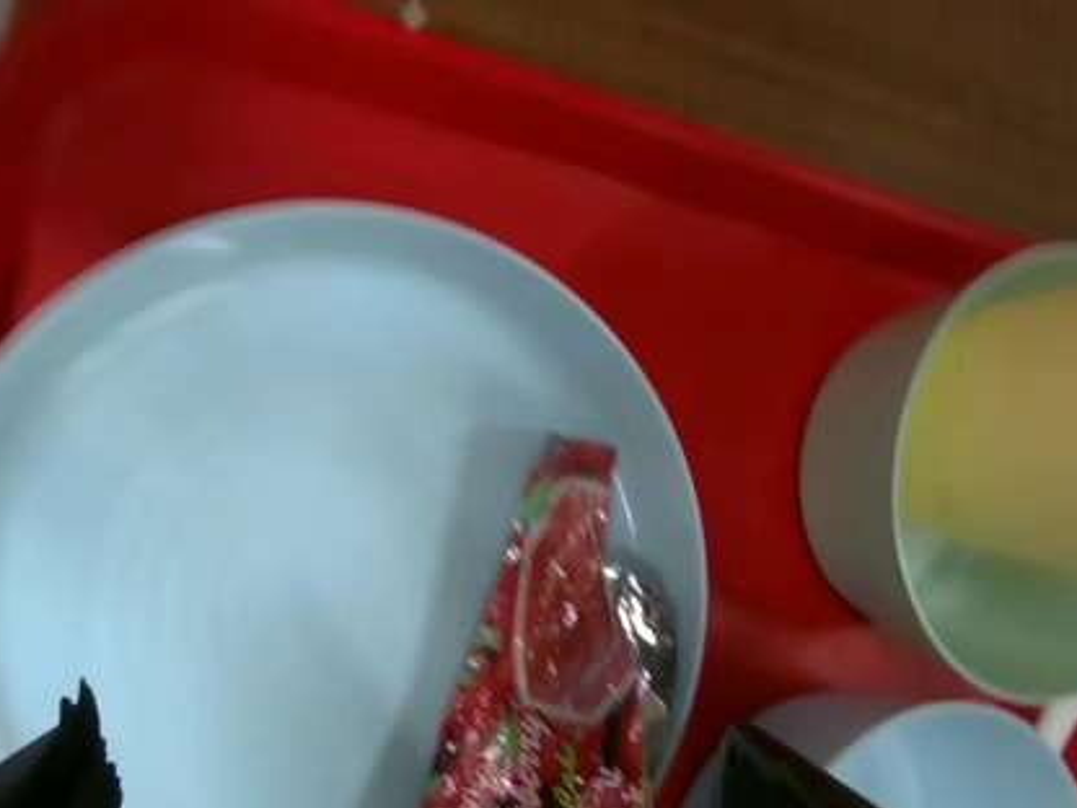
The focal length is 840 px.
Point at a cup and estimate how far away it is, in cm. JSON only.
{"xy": [1073, 462], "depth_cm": 16.9}
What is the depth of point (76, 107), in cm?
18.5
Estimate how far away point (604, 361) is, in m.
0.208
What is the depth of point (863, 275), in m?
0.254
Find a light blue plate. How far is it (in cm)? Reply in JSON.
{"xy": [239, 444], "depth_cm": 19.8}
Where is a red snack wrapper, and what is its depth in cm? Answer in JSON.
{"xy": [537, 798], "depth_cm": 20.6}
